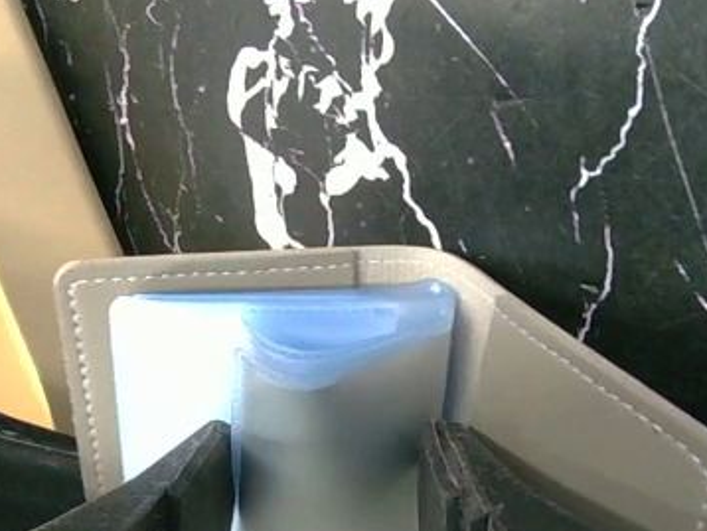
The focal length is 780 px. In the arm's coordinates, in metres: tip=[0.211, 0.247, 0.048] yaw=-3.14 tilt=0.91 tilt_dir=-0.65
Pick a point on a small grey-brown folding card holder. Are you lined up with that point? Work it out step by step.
Small grey-brown folding card holder: pixel (330, 350)
Spot straight below the gripper: (326, 434)
Gap right in the image ≈ 0.007 m
Gap up in the image ≈ 0.021 m
Image right, in the arm's axes = (cos(yaw), sin(yaw)) = (cos(-3.14), sin(-3.14)) = (-1.000, -0.002)
Image up, in the arm's axes = (-sin(yaw), cos(yaw)) = (0.002, -1.000)
Move = gap right · image right + gap up · image up = 0.007 · (-1.000, -0.002) + 0.021 · (0.002, -1.000) = (-0.007, -0.021) m
Goal = tip + move = (0.211, 0.247) + (-0.007, -0.021) = (0.204, 0.226) m
Length of the move = √((-0.007)² + (-0.021)²) = 0.022 m
Lined up (within 0.02 m)? 0.022 ≥ 0.02, so no
